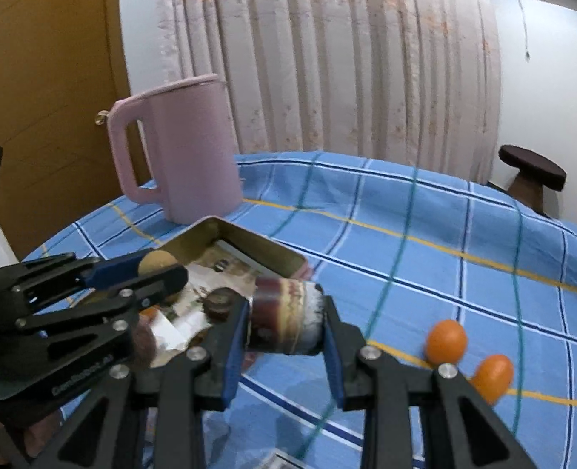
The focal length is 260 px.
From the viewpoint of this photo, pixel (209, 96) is 31 centimetres away.
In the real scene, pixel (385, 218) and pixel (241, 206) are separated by 22 centimetres, point to point.
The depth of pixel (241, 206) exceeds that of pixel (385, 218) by 9 centimetres.
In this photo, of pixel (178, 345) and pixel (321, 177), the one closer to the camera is pixel (178, 345).
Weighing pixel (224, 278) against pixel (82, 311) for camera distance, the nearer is pixel (82, 311).
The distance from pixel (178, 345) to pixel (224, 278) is 9 centimetres.
